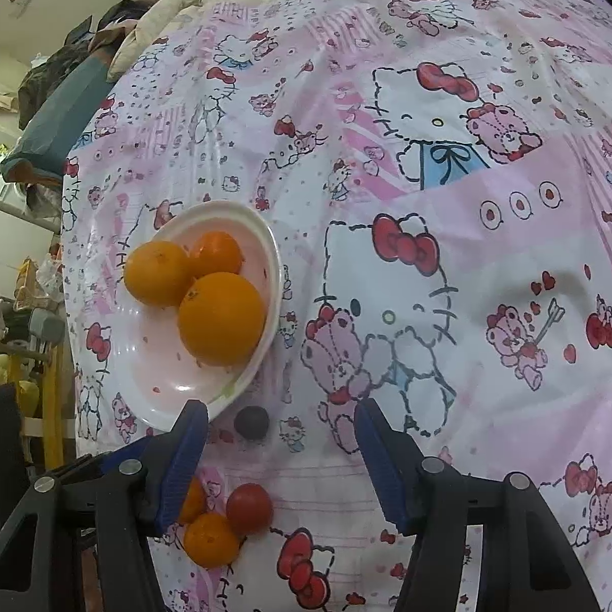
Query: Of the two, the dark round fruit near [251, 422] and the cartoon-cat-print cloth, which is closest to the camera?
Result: the cartoon-cat-print cloth
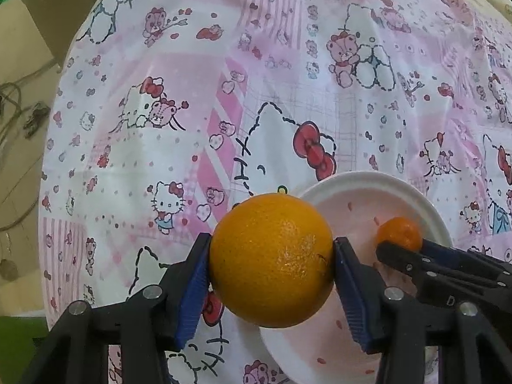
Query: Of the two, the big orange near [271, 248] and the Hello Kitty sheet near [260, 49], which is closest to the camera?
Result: the big orange
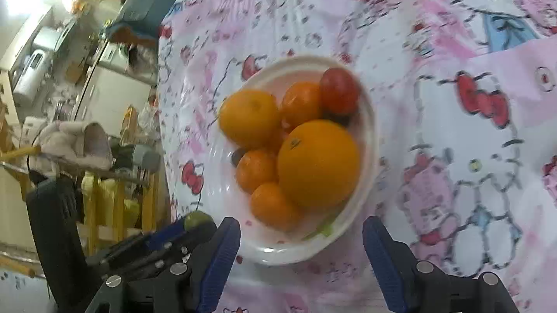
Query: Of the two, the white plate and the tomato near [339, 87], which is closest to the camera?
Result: the tomato
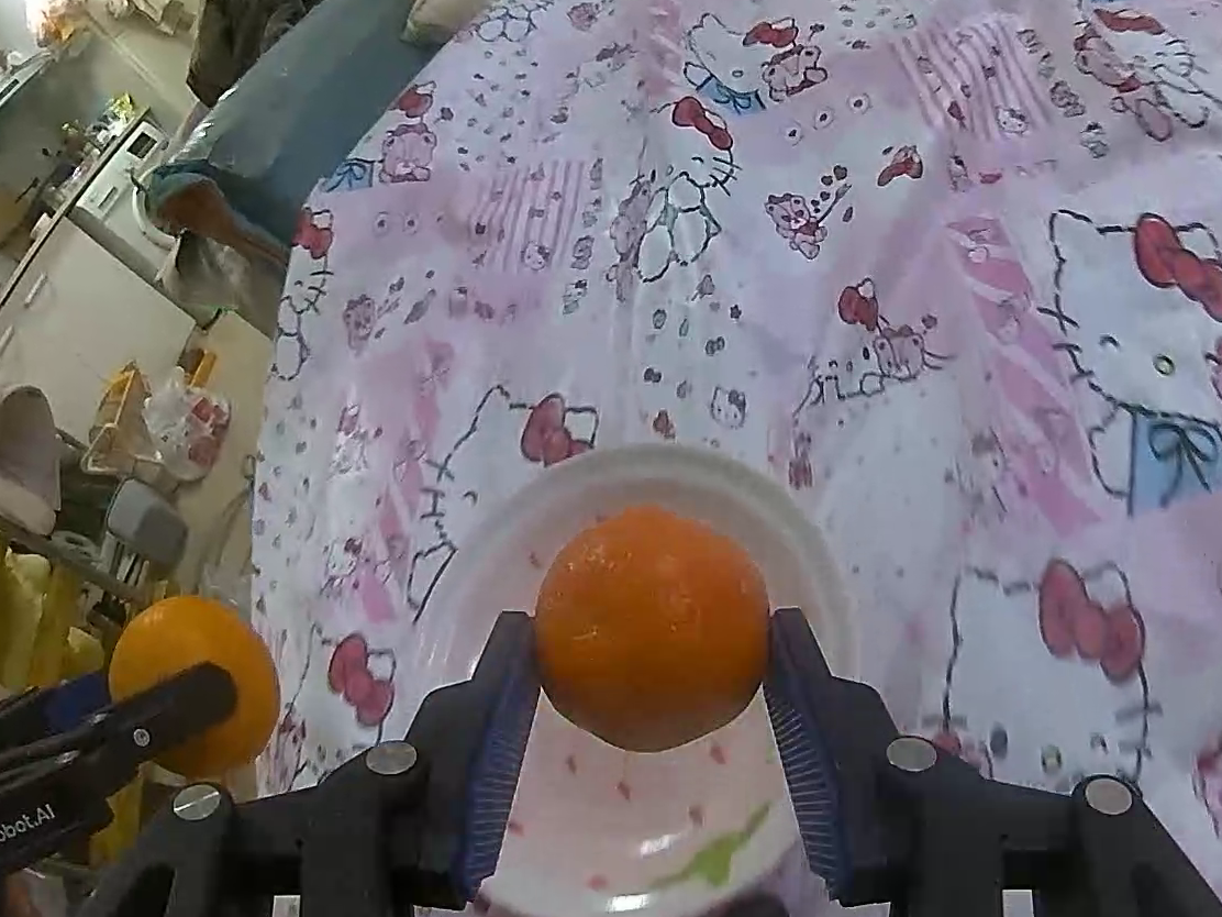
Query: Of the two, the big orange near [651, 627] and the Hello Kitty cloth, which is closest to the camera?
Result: the big orange
